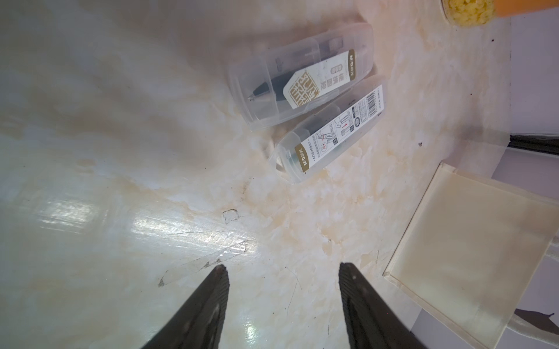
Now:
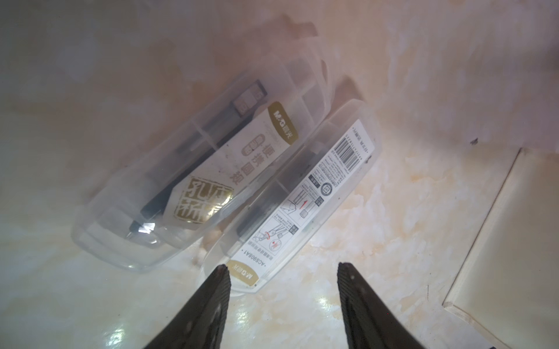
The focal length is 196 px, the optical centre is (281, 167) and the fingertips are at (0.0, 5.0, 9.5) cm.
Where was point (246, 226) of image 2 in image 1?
[311, 126]
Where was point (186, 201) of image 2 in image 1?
[297, 85]
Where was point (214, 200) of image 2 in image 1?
[309, 93]
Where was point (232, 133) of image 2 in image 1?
[329, 56]
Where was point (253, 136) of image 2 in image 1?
[338, 63]
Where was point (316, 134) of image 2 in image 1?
[358, 85]
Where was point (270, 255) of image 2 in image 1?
[319, 153]
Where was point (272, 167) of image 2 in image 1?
[338, 90]
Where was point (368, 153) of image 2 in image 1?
[380, 110]
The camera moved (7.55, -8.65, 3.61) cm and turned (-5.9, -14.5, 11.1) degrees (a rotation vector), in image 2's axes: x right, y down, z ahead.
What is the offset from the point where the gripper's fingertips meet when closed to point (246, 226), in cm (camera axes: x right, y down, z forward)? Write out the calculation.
Match in image 1: (311, 126)
Lens distortion: small
Corrected for the turn = (311, 126) rotated by (5.9, 14.5, -11.1) degrees = (355, 90)
Parallax in y = 90 − 226 = -136 px
Pixels from centre = 90 − 167 = -77 px
Depth = (focal length × move down − pixels from centre × move ahead) / parallax = (196 × (-8.65) − (-77) × 3.61) / (-136) = (-1695.4 − (-277.97)) / (-136) = -1417.43 / (-136) = 10.4 cm
Right of the camera ≈ -1.9 cm
Down from the camera ≈ 2.9 cm
From the fingertips = (right, down, depth) − fingertips = (-1.9, 2.9, 10.4) − (0.0, 5.0, 9.5) = (-1.9, -2.1, 0.9) cm
Between the fingers? no
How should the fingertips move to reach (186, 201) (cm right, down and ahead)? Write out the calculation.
Match in image 1: (297, 85)
Lens distortion: small
Corrected for the turn = (297, 85) rotated by (5.9, 14.5, -11.1) degrees = (331, 49)
Parallax in y = 49 − 201 = -152 px
Pixels from centre = 49 − 167 = -118 px
Depth = (focal length × move down − pixels from centre × move ahead) / parallax = (196 × (-8.65) − (-118) × 3.61) / (-152) = (-1695.4 − (-425.98)) / (-152) = -1269.42 / (-152) = 8.4 cm
Right of the camera = (x − centre x) × depth / focal length = (186 − 281) × 8.4 / 196 = -4.1 cm
Down from the camera = (y − centre y) × depth / focal length = (201 − 167) × 8.4 / 196 = 1.5 cm
From the fingertips = (right, down, depth) − fingertips = (-4.1, 1.5, 8.4) − (0.0, 5.0, 9.5) = (-4.1, -3.5, -1.1) cm
Between the fingers? no
